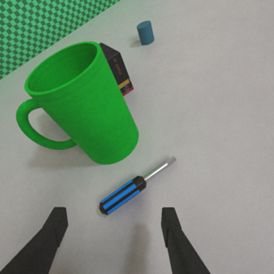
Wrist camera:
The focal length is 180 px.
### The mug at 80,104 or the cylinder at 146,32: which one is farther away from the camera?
The cylinder

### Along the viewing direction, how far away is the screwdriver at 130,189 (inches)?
6.3 inches

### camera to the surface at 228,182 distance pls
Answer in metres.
0.156 metres

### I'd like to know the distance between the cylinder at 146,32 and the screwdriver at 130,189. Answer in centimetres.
29.1 centimetres

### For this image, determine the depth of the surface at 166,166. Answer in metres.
0.171 metres

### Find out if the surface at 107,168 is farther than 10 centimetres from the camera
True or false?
True

